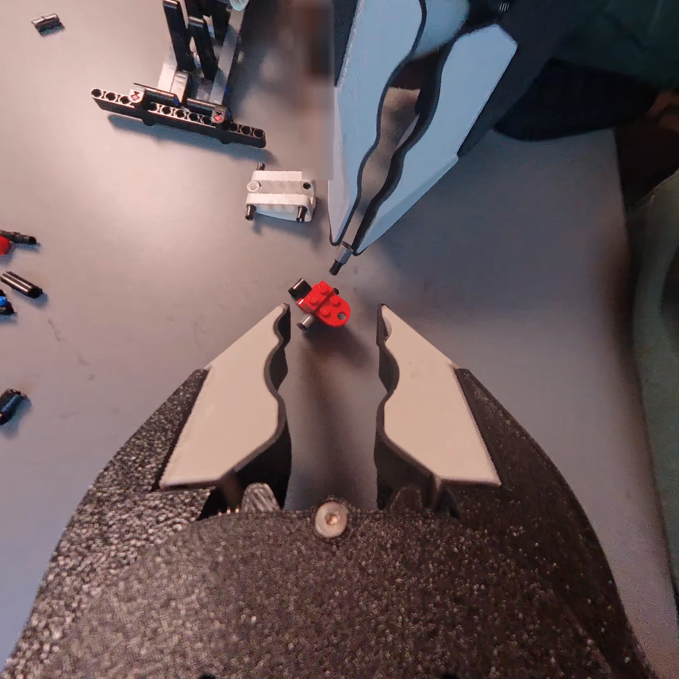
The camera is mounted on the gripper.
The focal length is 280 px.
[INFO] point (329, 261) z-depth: 18 cm
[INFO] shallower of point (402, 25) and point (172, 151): point (402, 25)
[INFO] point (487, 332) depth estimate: 18 cm
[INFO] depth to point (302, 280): 16 cm
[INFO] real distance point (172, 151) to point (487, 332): 23 cm
